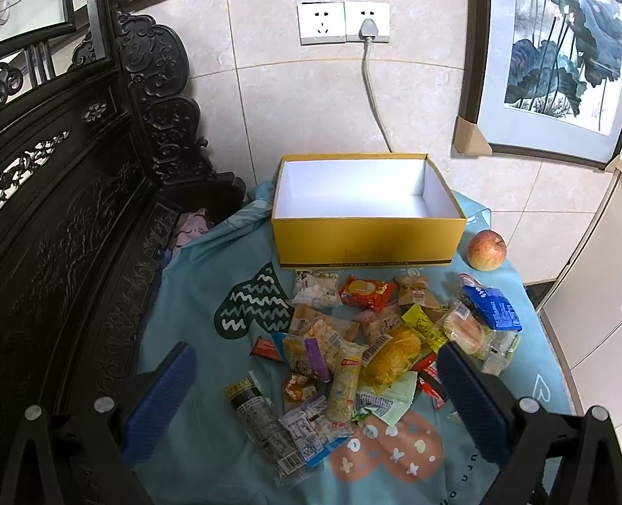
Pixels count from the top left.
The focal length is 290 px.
The distance between the lens and pixel (352, 148) is 62 centimeters.
The distance between the lens and pixel (245, 171) is 65 centimeters.
Pixel (169, 436) sits 32 centimeters from the camera.
The scene depth at pixel (416, 156) is 59 centimeters.
Between pixel (364, 180) and pixel (488, 391), the more distant from the lens is pixel (364, 180).
Along the camera's viewing axis, pixel (390, 24) is 42 centimeters out.
The 3D distance between pixel (352, 148) and pixel (245, 171) comes to 25 centimeters.
